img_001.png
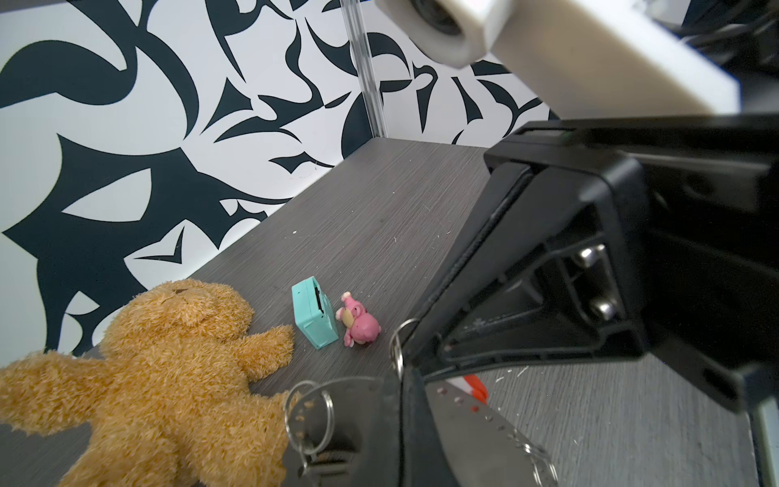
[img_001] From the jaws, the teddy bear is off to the left as seen in the photo.
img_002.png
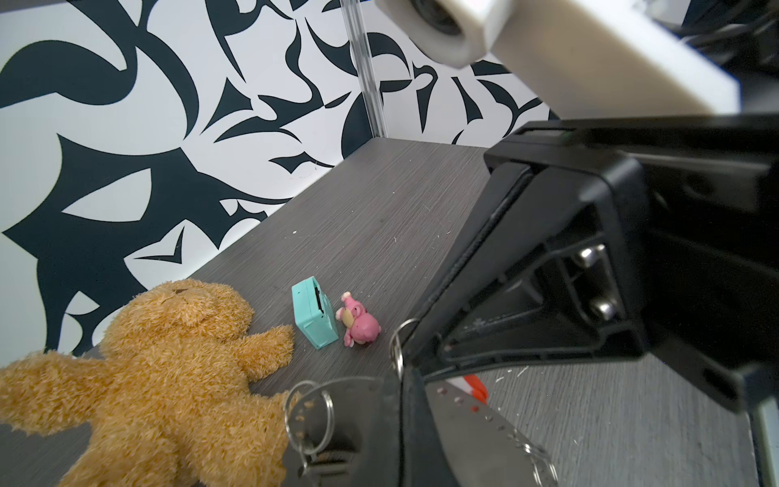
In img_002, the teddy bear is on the left.
